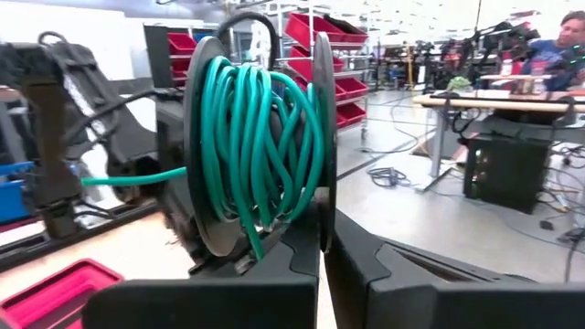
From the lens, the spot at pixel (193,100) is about nine centimetres away.
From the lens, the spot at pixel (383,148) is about three hundred fifty-seven centimetres away.
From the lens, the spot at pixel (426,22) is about four hundred ninety-two centimetres away.
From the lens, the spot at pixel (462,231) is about one hundred eighty-seven centimetres away.
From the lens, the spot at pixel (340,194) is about two hundred forty-eight centimetres away.
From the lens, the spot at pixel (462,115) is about two hundred thirty-five centimetres away.
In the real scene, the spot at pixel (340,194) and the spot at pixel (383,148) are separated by one hundred thirty-seven centimetres, point to point.
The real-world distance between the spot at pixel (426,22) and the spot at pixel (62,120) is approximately five hundred sixty-six centimetres.
